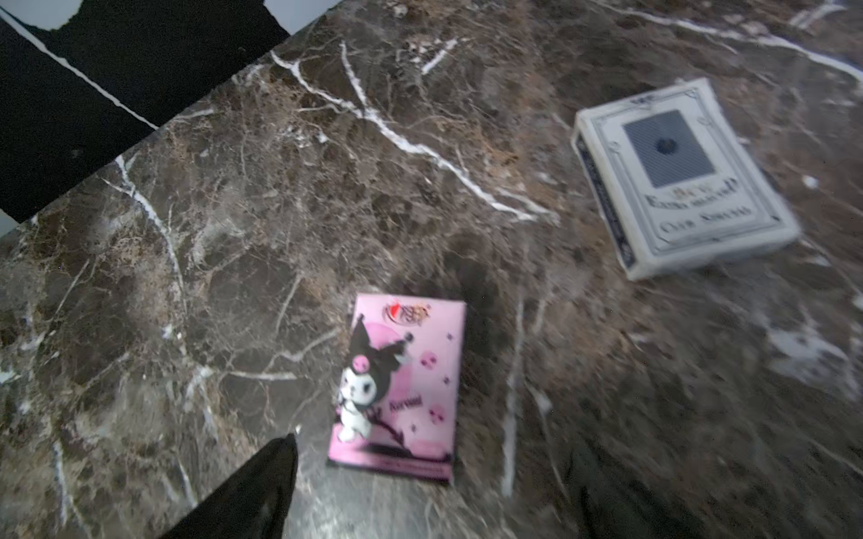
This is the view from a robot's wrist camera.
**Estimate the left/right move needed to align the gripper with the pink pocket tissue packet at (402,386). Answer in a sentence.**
The lateral move that lines the hand up with the pink pocket tissue packet at (402,386) is 0.012 meters left.

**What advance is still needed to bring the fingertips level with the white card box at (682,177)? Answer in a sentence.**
In the pointing direction, the distance still to close between the jaws and the white card box at (682,177) is 0.088 meters.

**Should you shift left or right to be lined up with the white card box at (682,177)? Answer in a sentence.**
Relative to the end effector, the white card box at (682,177) falls on the right.

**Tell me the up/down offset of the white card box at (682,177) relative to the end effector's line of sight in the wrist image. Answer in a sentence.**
The TCP, moving up or down in the tool frame to center on the white card box at (682,177), needs to go 0.063 meters up.

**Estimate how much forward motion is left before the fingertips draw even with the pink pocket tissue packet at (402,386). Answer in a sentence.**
The approach-axis offset between the TCP and the pink pocket tissue packet at (402,386) is 0.034 meters.

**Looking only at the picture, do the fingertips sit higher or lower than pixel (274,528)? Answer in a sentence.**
The fingertips are higher in the picture.

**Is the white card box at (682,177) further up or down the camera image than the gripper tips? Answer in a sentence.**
In the camera image, the white card box at (682,177) appears further up.

